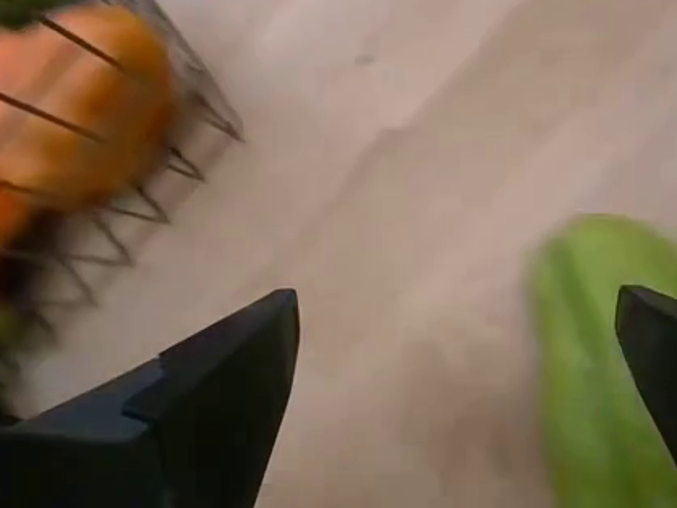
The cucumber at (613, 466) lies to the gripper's right.
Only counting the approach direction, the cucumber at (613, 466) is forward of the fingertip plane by 1.0 inches.
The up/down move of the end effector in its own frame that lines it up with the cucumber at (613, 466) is 2.6 inches down.
